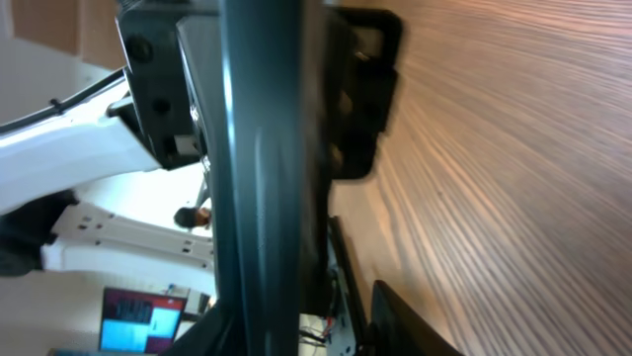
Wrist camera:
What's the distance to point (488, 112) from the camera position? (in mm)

300

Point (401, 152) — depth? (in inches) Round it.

16

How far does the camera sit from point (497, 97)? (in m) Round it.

0.29

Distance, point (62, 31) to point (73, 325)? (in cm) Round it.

295

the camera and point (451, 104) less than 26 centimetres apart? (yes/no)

no

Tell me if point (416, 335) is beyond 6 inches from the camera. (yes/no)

no

